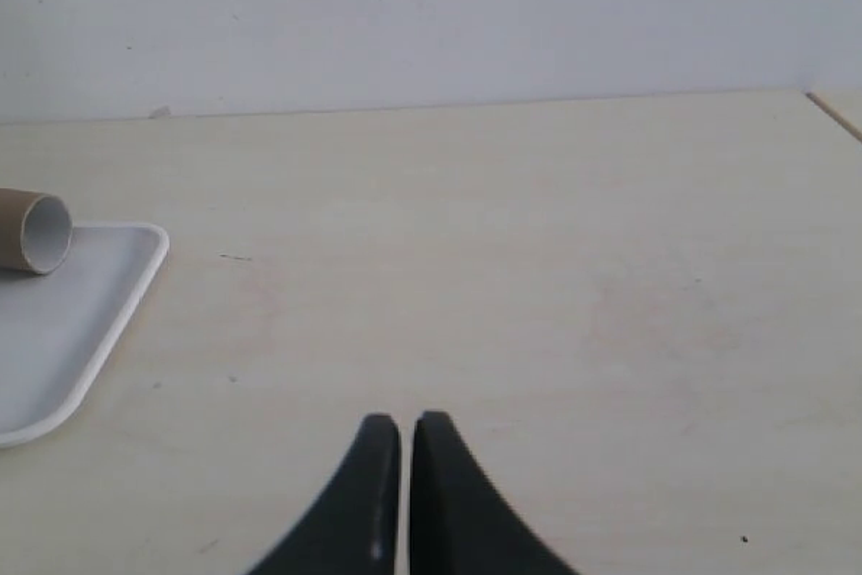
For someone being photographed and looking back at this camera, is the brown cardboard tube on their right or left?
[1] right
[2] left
[1]
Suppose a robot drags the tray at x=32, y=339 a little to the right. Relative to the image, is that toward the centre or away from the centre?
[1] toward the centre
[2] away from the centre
[1]
